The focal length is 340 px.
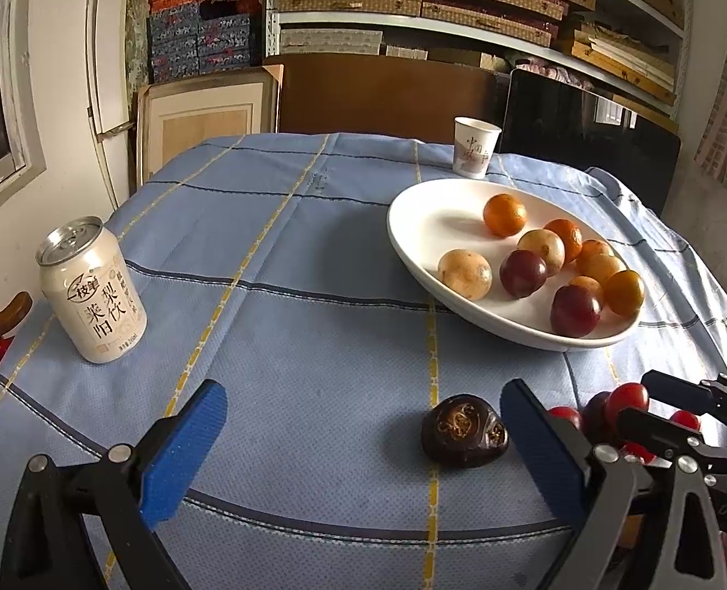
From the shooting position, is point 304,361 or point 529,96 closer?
point 304,361

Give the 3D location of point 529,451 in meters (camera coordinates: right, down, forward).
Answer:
(0.050, 0.047, 0.085)

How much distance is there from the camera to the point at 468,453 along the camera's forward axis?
15.3 centimetres

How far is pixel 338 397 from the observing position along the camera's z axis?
0.195 m

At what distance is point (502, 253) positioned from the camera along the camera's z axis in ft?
1.029

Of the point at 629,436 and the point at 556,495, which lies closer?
the point at 556,495

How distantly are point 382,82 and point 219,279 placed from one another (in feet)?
3.791

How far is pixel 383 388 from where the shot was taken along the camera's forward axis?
0.202 meters

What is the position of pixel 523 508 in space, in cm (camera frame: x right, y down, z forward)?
(8.9, 11.8, 14.3)

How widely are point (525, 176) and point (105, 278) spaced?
1.985 feet

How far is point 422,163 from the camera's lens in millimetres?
509

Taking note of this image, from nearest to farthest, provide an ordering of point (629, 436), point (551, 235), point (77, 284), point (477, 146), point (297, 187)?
point (629, 436)
point (77, 284)
point (551, 235)
point (297, 187)
point (477, 146)

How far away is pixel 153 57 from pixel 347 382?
1689mm

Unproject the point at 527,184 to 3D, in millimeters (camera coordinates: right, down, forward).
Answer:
(274, -184, 495)

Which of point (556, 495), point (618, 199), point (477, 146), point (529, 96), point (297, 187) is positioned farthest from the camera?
point (529, 96)

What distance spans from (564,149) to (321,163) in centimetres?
112.4

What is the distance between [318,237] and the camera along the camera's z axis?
1.049 feet

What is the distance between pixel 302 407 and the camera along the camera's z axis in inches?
7.41

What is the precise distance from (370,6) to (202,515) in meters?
1.397

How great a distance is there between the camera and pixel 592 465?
0.061m

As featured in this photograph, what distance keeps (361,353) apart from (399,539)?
0.121 metres

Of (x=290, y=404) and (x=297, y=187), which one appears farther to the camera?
(x=297, y=187)

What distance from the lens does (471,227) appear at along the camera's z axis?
34.6 centimetres
